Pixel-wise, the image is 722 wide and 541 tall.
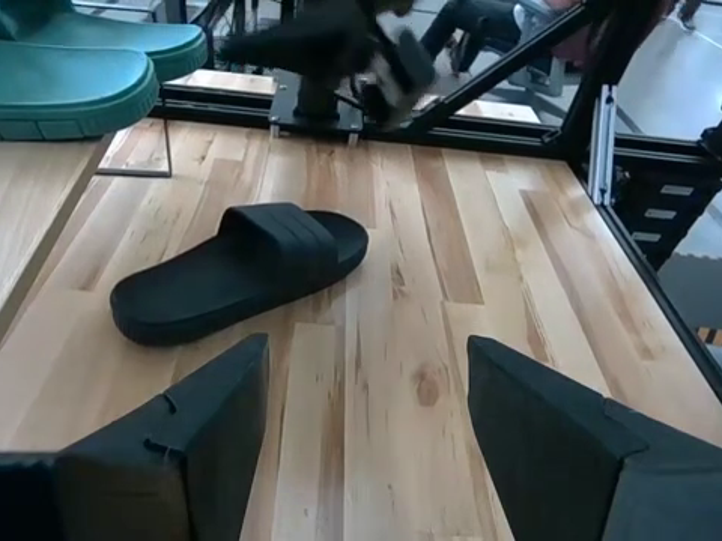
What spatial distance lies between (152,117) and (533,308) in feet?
1.831

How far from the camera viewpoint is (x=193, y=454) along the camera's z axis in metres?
0.060

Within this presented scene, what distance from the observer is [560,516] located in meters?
0.072

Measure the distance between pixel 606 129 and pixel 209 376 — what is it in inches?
28.31

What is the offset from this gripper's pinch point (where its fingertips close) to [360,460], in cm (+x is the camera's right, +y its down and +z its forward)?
(-0.4, 11.4, 23.3)

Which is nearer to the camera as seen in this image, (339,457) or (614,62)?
(339,457)

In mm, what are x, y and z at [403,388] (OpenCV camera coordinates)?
(34, 95, 394)

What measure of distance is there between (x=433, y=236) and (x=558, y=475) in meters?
0.488

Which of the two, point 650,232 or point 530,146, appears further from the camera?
point 650,232

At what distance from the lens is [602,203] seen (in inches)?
25.82

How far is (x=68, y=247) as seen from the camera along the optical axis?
0.456 m

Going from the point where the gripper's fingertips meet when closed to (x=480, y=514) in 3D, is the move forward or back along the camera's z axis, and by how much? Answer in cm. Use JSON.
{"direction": "forward", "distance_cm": 22.1}

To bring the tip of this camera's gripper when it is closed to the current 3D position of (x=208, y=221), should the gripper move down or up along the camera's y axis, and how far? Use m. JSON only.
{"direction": "up", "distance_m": 0.073}

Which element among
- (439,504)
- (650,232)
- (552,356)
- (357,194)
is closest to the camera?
(439,504)

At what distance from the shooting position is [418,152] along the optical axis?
2.285ft

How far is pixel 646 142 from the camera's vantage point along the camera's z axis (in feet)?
2.528

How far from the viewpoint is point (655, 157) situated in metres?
0.742

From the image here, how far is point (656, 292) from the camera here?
53.2 cm

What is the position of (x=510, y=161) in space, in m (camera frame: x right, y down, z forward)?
(0.214, -0.157, 0.717)

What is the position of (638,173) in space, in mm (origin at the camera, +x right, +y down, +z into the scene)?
(412, -144, 749)

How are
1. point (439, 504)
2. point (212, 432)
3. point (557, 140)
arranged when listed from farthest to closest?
point (557, 140) → point (439, 504) → point (212, 432)

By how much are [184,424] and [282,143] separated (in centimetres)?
63.9

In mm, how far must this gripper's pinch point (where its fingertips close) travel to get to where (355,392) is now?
285

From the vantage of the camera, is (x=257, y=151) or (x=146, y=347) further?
(x=257, y=151)

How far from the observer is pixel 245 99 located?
71.7 centimetres

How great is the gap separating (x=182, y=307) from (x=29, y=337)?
0.417 feet

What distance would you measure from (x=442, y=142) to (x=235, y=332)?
1.466ft
